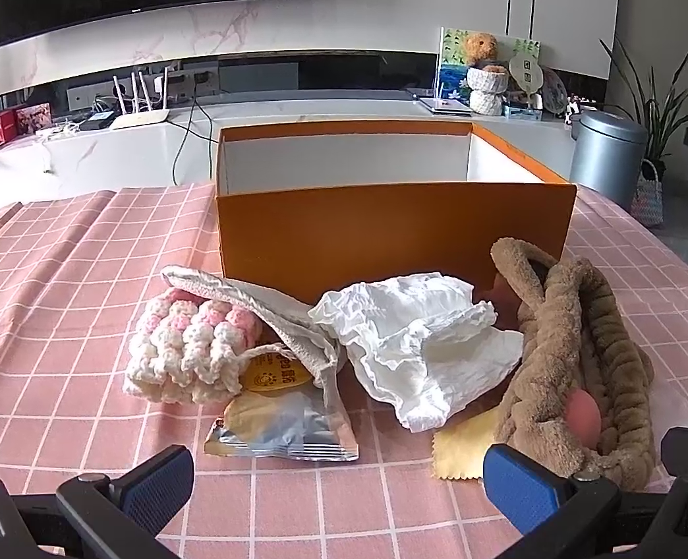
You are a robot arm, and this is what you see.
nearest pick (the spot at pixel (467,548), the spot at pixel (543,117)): the spot at pixel (467,548)
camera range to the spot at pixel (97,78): 157.0 cm
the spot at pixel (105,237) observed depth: 54.4 cm
